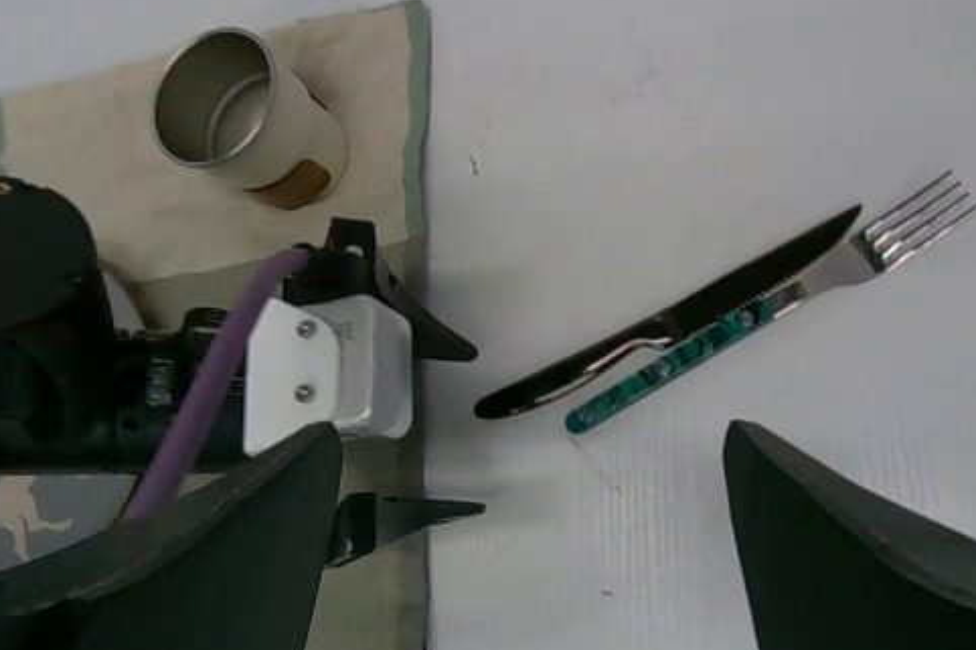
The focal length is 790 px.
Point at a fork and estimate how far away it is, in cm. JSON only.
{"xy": [936, 207], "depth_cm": 36.8}
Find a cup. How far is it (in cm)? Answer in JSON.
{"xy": [235, 116], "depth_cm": 45.5}
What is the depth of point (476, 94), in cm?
45.5
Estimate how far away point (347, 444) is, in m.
0.429
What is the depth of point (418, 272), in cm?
44.2
